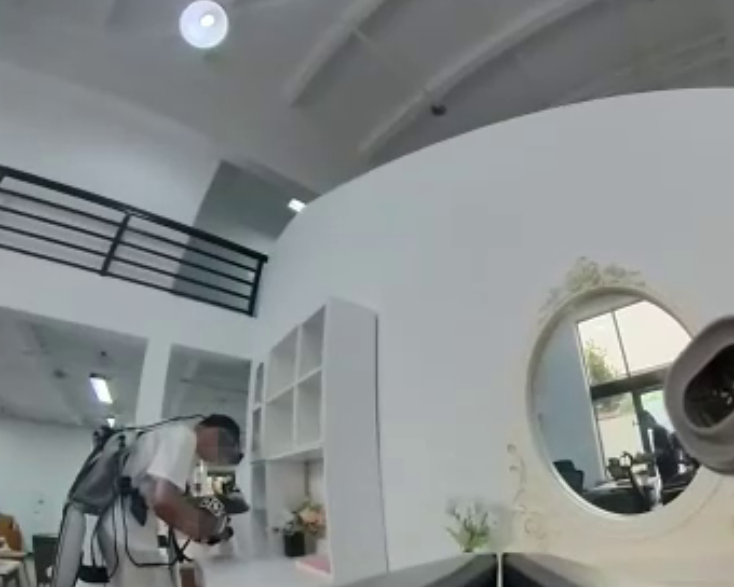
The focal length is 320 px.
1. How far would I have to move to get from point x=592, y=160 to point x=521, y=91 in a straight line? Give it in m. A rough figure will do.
3.54 m
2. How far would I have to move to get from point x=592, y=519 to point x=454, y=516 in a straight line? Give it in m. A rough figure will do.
0.37 m
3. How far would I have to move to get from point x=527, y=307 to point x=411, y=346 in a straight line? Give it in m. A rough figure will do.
0.52 m
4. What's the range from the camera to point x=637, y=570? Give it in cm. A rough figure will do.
33 cm
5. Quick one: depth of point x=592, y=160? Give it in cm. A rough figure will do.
88 cm
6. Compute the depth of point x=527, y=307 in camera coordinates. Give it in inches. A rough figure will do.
34 in
